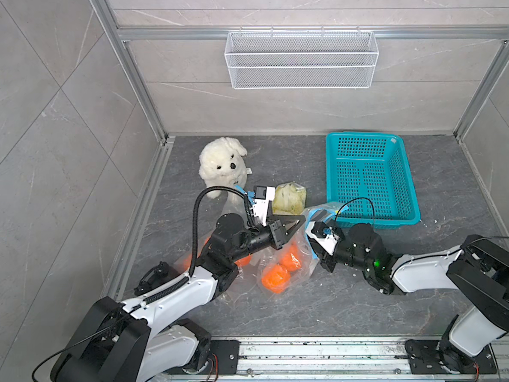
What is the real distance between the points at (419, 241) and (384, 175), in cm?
25.2
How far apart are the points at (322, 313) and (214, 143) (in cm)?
55.6
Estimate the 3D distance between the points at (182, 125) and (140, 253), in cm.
51.8
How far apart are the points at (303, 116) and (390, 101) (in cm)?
33.0
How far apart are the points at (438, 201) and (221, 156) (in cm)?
71.9
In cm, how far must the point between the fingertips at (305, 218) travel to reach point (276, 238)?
10.8
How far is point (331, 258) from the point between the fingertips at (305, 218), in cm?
11.9
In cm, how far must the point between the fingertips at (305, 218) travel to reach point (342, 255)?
12.6
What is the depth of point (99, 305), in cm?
44.9
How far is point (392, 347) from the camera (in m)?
0.770
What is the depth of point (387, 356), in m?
0.762
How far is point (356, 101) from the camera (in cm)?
114.9
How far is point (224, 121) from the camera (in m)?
1.222
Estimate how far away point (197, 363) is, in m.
0.660
